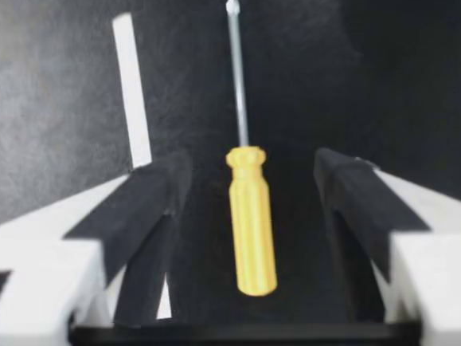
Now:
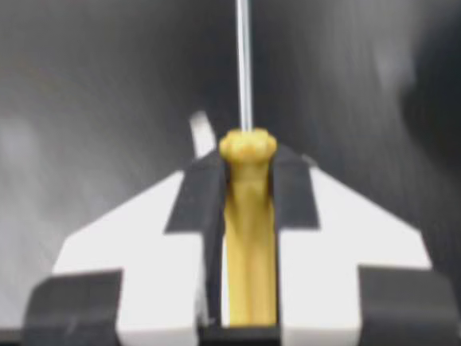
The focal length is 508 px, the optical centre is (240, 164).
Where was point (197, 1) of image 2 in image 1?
out of view
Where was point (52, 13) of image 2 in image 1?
out of view
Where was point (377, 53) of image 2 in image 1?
out of view
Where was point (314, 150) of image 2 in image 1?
[246, 54]
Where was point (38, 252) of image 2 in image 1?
out of view
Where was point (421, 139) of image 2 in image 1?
[361, 47]
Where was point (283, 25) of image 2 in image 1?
out of view
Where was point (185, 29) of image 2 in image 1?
out of view
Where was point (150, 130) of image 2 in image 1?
[64, 23]
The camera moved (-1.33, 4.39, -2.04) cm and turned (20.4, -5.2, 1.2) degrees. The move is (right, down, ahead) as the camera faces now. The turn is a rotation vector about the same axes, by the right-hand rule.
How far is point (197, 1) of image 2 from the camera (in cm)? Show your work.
In image 1: out of view, so can't triangulate
Depth ≈ 31.0 cm
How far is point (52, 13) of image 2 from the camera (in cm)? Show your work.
In image 1: out of view, so can't triangulate
Depth ≈ 31.8 cm
